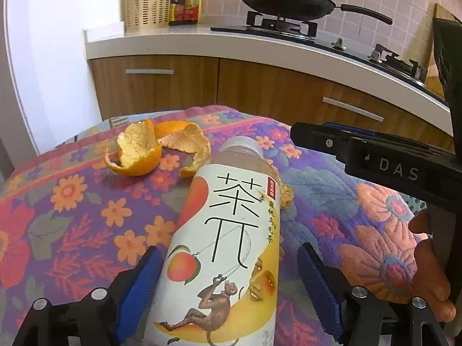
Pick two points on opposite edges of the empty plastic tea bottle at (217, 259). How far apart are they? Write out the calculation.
Actual size ≈ 5.6 cm
Edges: (168, 248), (278, 274)
Size in the image = √((278 - 168)² + (274 - 248)²) = 113 px
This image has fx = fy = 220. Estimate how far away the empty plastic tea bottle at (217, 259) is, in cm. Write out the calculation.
Depth = focal length · actual size / size in the image = 220 · 5.6 / 113 = 10.9 cm
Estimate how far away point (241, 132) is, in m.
0.289
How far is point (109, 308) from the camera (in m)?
0.066
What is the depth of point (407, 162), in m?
0.077
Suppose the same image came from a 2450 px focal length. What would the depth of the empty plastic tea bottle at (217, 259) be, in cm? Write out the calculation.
Depth = focal length · actual size / size in the image = 2450 · 5.6 / 113 = 121.4 cm
